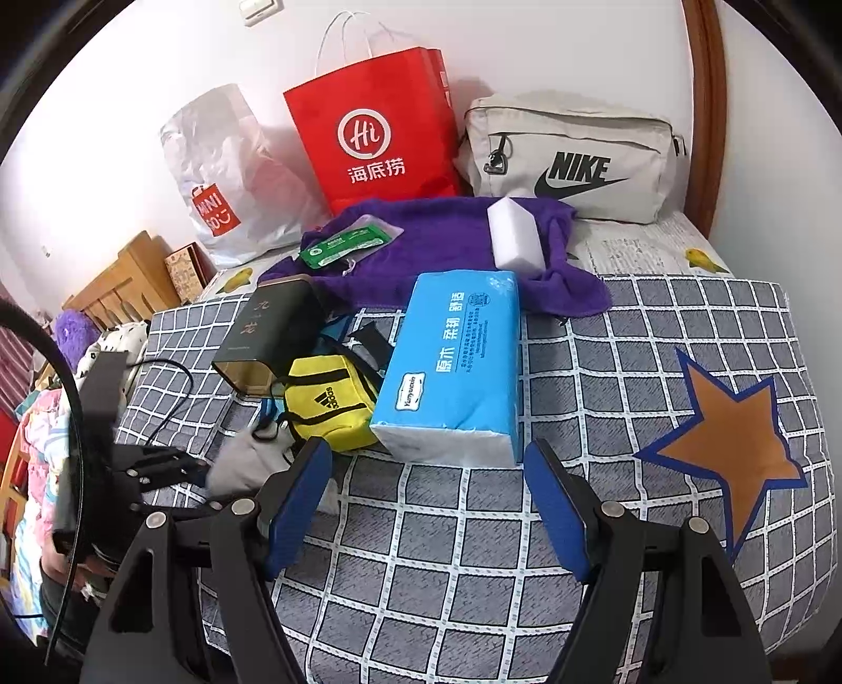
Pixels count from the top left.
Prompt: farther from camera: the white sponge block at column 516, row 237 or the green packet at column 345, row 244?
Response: green packet

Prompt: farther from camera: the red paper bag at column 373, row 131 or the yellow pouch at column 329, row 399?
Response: red paper bag

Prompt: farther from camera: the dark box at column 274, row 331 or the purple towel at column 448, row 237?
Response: purple towel

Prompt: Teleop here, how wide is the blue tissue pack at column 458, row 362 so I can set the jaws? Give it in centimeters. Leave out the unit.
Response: 8.7

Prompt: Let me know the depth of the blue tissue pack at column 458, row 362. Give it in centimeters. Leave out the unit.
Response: 20.9

